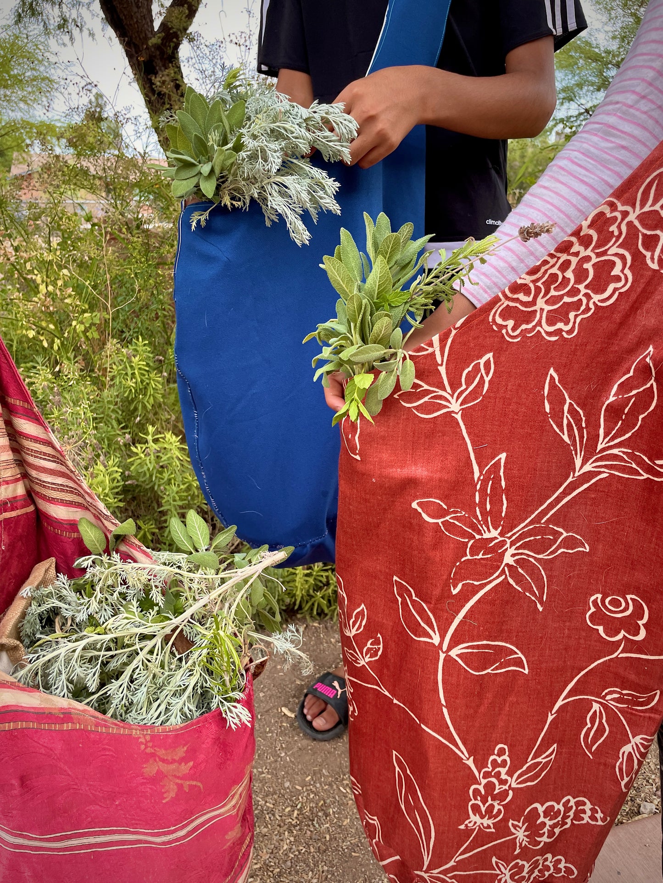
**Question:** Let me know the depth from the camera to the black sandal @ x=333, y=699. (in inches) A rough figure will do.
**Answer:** 60 inches

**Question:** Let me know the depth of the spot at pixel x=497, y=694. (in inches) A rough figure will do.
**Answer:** 34 inches

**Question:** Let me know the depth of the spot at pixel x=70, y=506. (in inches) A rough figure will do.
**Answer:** 35 inches

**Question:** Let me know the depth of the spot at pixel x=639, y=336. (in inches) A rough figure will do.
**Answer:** 29 inches

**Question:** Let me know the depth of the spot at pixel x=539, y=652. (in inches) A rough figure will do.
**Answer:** 33 inches

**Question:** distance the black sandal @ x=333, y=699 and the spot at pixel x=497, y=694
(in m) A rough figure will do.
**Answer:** 0.71 metres

